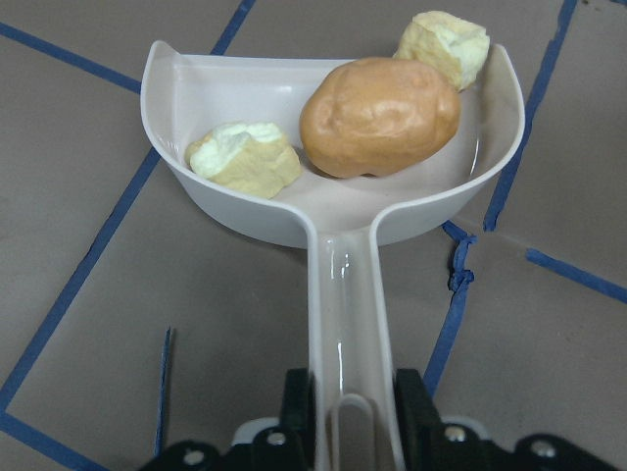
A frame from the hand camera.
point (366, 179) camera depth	26.1 centimeters
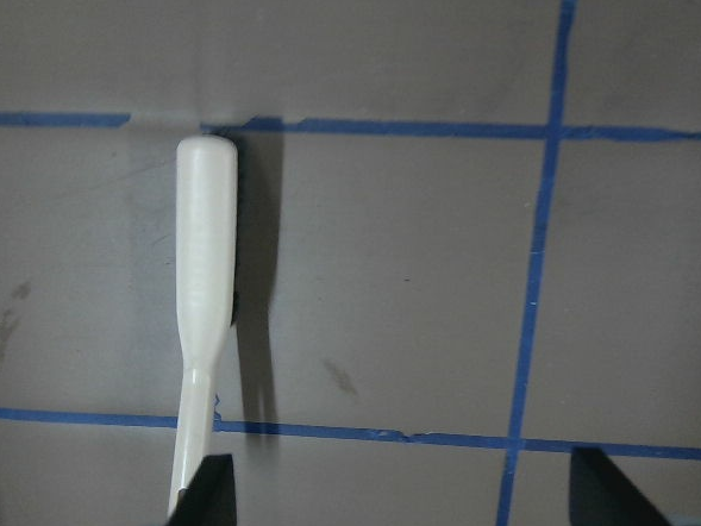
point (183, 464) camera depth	38.8 centimeters
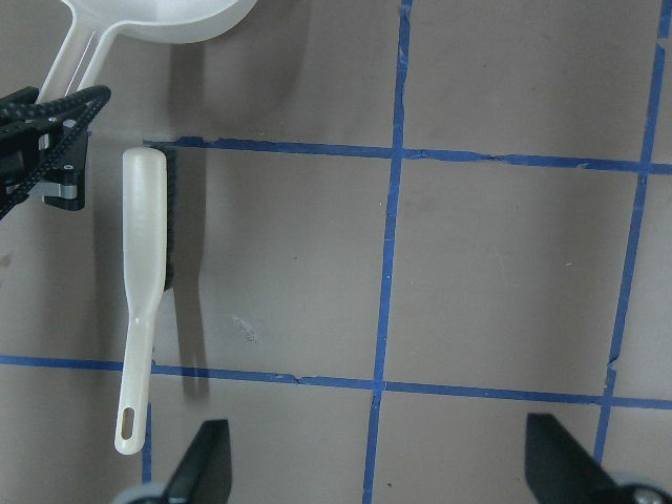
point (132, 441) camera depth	43.5 centimeters
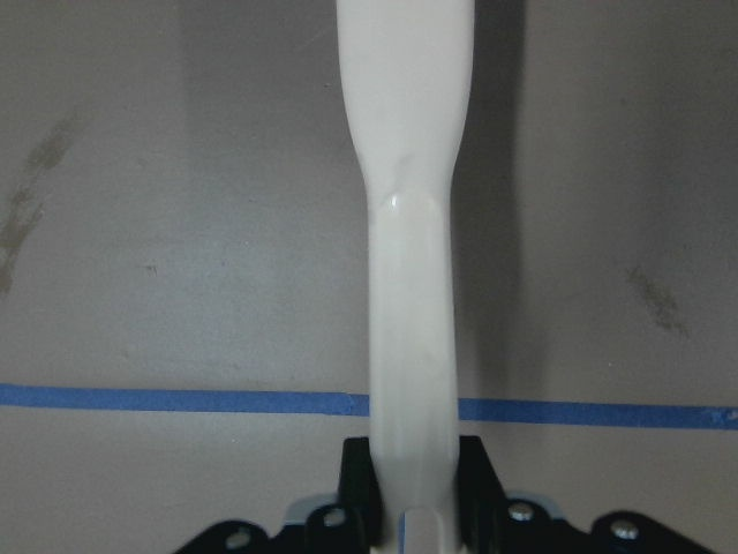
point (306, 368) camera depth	23.1 centimeters
